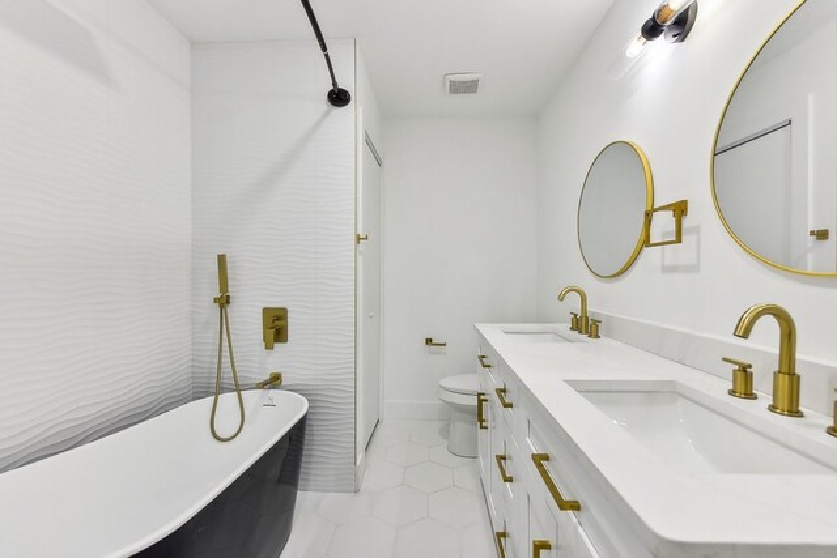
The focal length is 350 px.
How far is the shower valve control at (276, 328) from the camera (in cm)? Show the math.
Edges: (272, 307), (273, 349)
Real span: about 22.5 cm
Span in the image = sqrt((273 - 272)^2 + (349 - 307)^2) = 42 px
Depth = focal length * real span / span in the image = 350 * 22.5 / 42 = 187.5 cm
